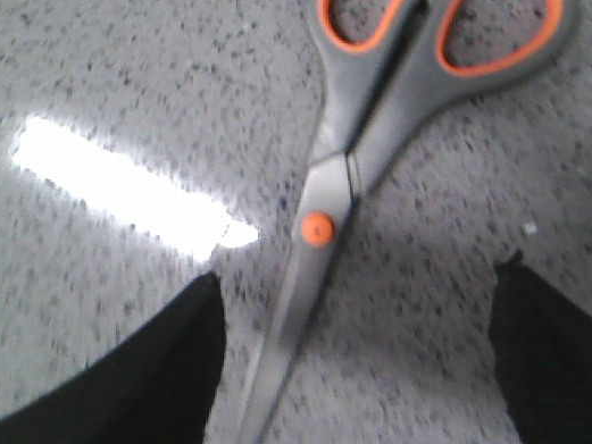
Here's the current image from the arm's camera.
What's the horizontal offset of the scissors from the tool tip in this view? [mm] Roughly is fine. Approximately 10 mm right.
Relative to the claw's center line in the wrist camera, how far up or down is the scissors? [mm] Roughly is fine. The scissors is 34 mm up.
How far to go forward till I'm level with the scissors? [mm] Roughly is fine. Looks like 72 mm.
